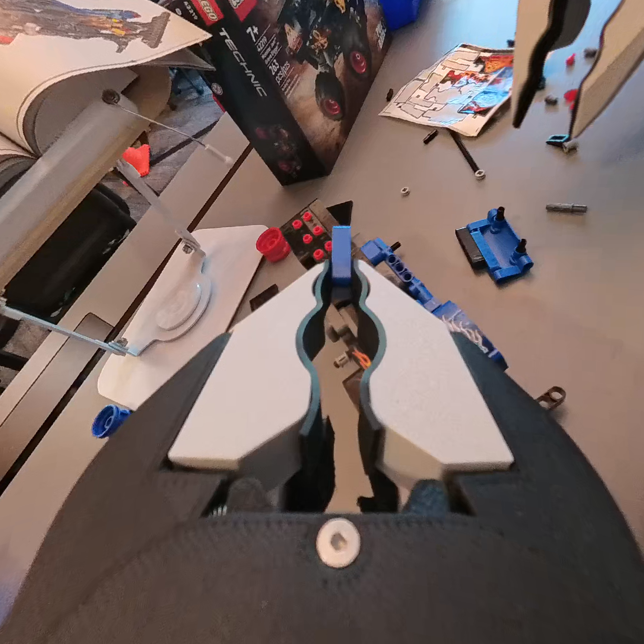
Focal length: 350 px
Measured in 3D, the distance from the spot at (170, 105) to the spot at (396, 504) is four hundred forty-six centimetres.
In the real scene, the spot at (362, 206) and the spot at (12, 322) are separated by three hundred thirty-three centimetres, point to point.
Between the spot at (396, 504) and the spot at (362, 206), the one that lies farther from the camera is the spot at (362, 206).
